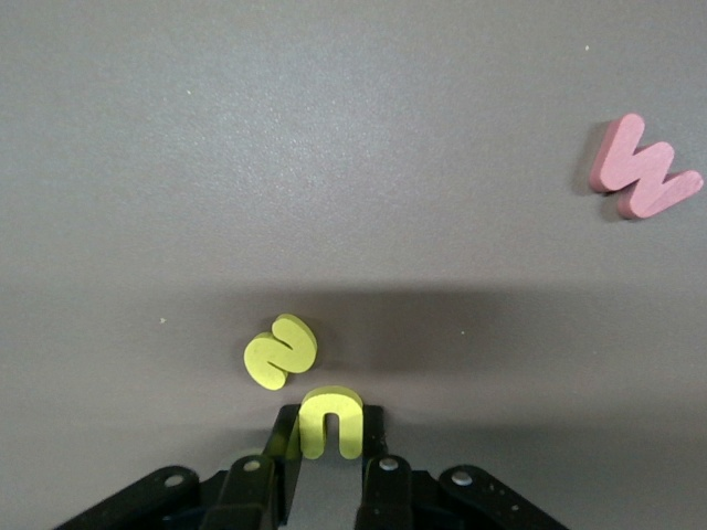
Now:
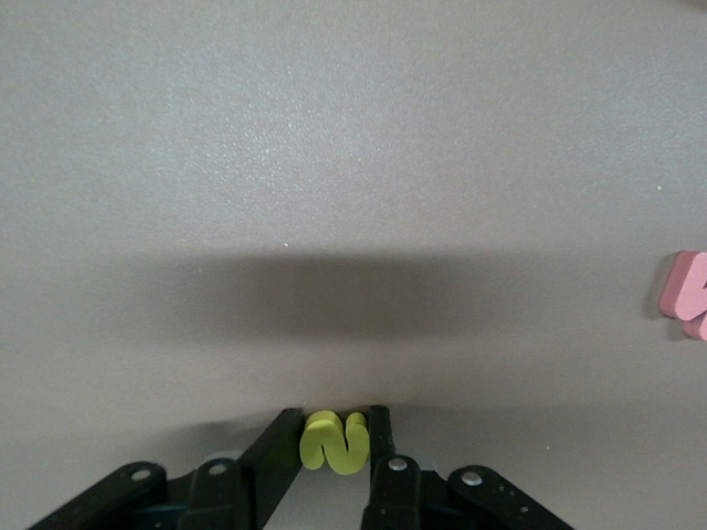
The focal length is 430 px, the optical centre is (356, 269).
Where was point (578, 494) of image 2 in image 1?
[500, 390]
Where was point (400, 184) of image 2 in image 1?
[305, 38]
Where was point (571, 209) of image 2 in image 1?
[487, 69]
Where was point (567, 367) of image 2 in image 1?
[485, 243]
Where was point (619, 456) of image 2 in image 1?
[547, 350]
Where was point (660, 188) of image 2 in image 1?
[587, 49]
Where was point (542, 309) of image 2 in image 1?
[457, 177]
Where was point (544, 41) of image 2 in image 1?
out of view
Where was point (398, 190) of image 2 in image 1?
[302, 44]
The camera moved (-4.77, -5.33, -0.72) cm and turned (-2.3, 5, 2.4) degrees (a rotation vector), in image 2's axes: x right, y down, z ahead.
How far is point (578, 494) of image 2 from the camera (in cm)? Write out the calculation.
Match in image 1: (500, 390)
Lens distortion: small
Without the rotation = (500, 390) rotated by (2.3, -5, -2.4) degrees = (463, 364)
Parallax in y = 364 - 494 = -130 px
Pixels from centre = 364 - 269 = 95 px
Depth = (focal length * move down - pixels from centre * move ahead) / parallax = (430 * (-5.33) - 95 * (-0.72)) / (-130) = (-2291.9 - (-68.4)) / (-130) = -2223.5 / (-130) = 17.1 cm
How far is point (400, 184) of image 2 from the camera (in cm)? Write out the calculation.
Match in image 1: (305, 38)
Lens distortion: small
Without the rotation = (305, 38) rotated by (2.3, -5, -2.4) degrees = (254, 15)
Parallax in y = 15 - 184 = -169 px
Pixels from centre = 15 - 269 = -254 px
Depth = (focal length * move down - pixels from centre * move ahead) / parallax = (430 * (-5.33) - (-254) * (-0.72)) / (-169) = (-2291.9 - 182.88) / (-169) = -2474.78 / (-169) = 14.6 cm
